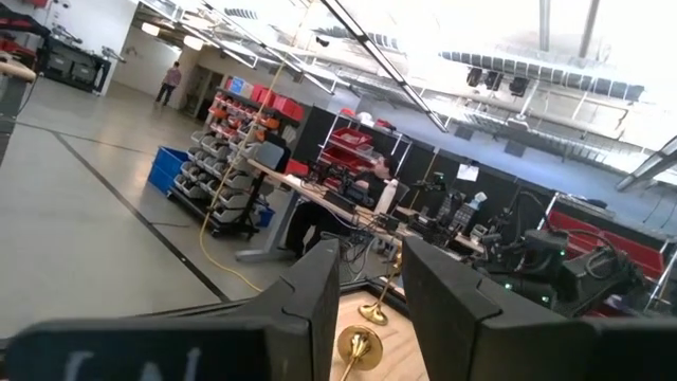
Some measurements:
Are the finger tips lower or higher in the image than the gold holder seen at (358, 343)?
higher
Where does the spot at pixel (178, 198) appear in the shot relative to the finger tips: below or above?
above
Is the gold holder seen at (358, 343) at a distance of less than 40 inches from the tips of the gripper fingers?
yes
